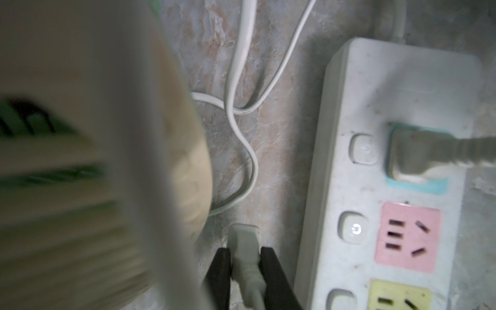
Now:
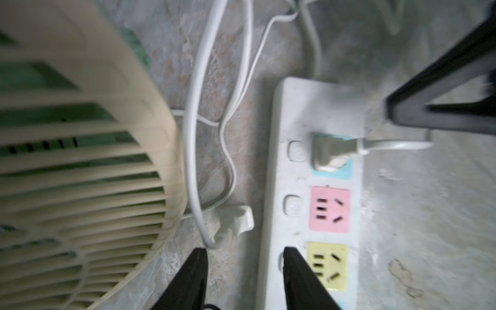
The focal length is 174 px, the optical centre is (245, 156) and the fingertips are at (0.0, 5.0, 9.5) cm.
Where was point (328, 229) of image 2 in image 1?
[403, 265]
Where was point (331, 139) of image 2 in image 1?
[427, 135]
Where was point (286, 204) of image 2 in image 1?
[343, 224]
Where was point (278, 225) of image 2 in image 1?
[329, 252]
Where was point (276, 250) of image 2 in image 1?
[324, 286]
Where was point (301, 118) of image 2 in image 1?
[373, 101]
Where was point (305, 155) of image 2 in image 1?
[377, 155]
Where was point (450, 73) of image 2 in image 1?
out of view
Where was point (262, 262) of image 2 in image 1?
[301, 296]
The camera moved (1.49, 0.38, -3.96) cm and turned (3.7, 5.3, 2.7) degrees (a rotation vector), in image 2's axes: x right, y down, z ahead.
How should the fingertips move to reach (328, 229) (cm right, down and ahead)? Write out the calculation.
Match in image 1: (403, 265)
Lens distortion: small
With the camera's turn undone = (403, 265) rotated by (-3.7, -5.3, -2.7) degrees = (386, 265)
Disparity in x = 386 - 328 = 58 px
Pixels from centre = 386 - 245 = 141 px
Depth = (focal length · move right - pixels from centre · move ahead) / disparity = (174 · 1.49 - 141 · (-3.96)) / 58 = (259.26 - (-558.36)) / 58 = 817.62 / 58 = 14.1 cm
Right of the camera ≈ 6.8 cm
Down from the camera ≈ 5.6 cm
Offset = (right, down, depth) - fingertips = (6.8, 5.6, 14.1) - (0.0, 5.0, 9.5) = (6.8, 0.6, 4.6) cm
Between the fingers? no
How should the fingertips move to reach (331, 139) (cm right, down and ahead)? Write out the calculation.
Match in image 1: (427, 135)
Lens distortion: small
With the camera's turn undone = (427, 135) rotated by (-3.7, -5.3, -2.7) degrees = (394, 140)
Disparity in x = 394 - 331 = 63 px
Pixels from centre = 394 - 245 = 149 px
Depth = (focal length · move right - pixels from centre · move ahead) / disparity = (174 · 1.49 - 149 · (-3.96)) / 63 = (259.26 - (-590.04)) / 63 = 849.3 / 63 = 13.5 cm
Right of the camera = (x - centre x) · depth / focal length = (331 - 245) · 13.5 / 174 = 6.7 cm
Down from the camera = (y - centre y) · depth / focal length = (139 - 156) · 13.5 / 174 = -1.3 cm
Offset = (right, down, depth) - fingertips = (6.7, -1.3, 13.5) - (0.0, 5.0, 9.5) = (6.7, -6.3, 4.0) cm
Between the fingers? no
